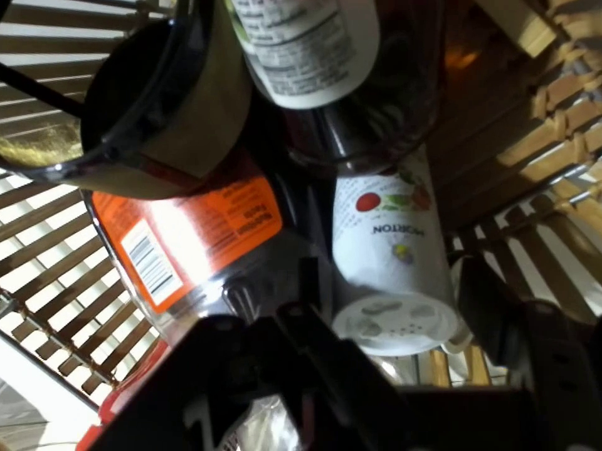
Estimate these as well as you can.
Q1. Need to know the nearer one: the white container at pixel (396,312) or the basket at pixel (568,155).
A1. white container

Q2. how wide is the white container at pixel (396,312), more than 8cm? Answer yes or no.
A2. no

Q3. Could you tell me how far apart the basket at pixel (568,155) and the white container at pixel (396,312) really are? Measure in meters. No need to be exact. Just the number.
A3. 0.11

